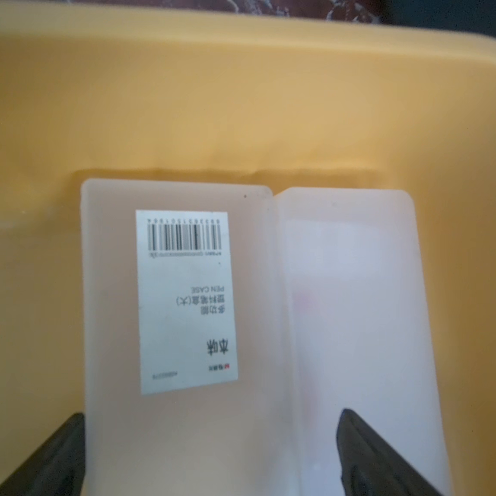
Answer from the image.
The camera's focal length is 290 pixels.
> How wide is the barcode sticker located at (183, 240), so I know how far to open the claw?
Something like 32 millimeters.
